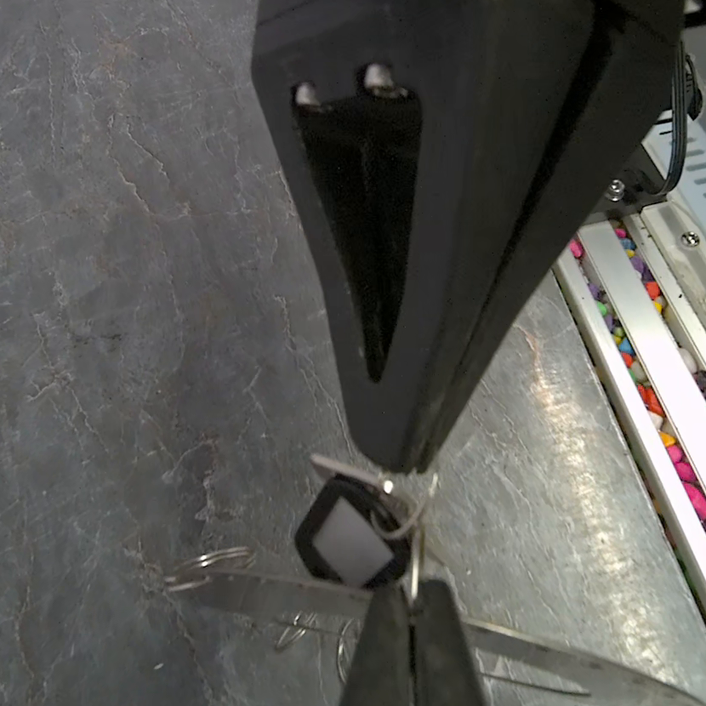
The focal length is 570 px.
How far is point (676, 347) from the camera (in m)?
0.301
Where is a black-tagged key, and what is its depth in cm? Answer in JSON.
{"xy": [343, 549], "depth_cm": 10.9}
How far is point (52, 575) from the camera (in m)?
0.247
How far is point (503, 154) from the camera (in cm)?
8.1
